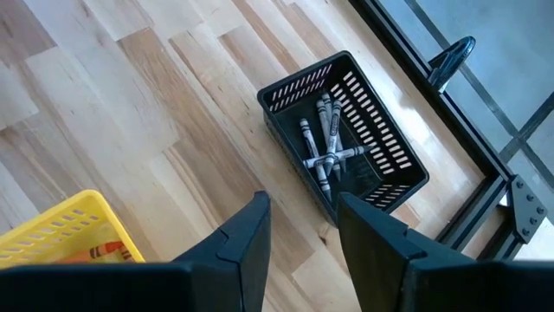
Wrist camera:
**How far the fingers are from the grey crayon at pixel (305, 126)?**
about 19.8 centimetres

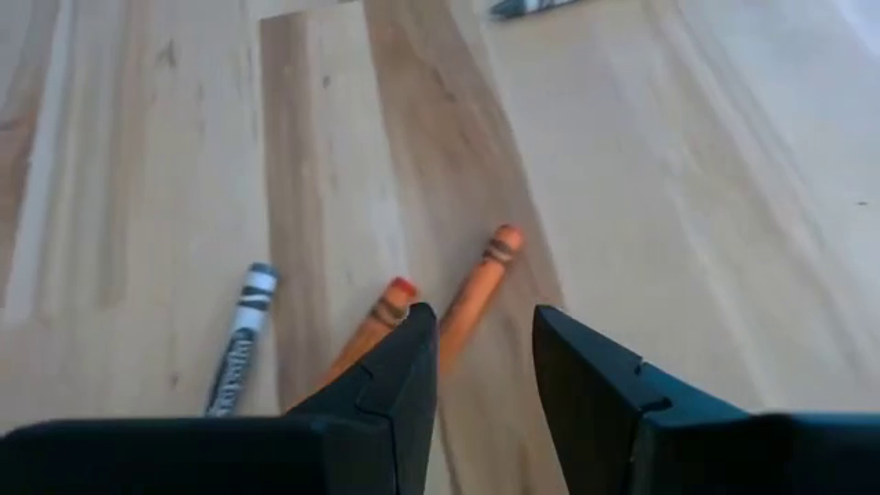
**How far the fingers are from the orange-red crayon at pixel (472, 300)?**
about 2.4 centimetres

